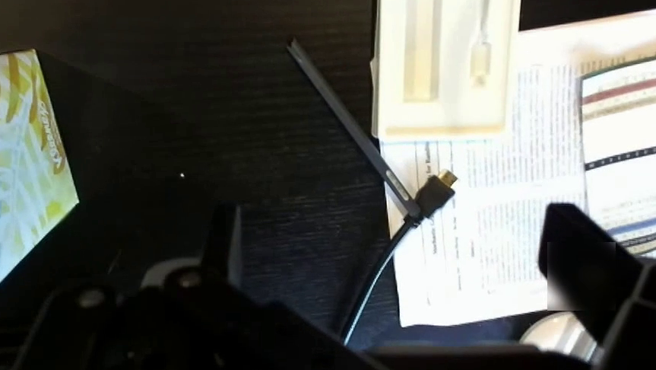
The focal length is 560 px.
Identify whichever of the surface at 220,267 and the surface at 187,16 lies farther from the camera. It's the surface at 187,16.
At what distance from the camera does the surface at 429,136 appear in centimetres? Roughly 40.0 centimetres from the viewpoint.
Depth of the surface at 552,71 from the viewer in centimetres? 40.3 centimetres from the camera.
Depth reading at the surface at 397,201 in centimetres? The depth is 42.4 centimetres.
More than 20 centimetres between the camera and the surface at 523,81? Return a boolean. true
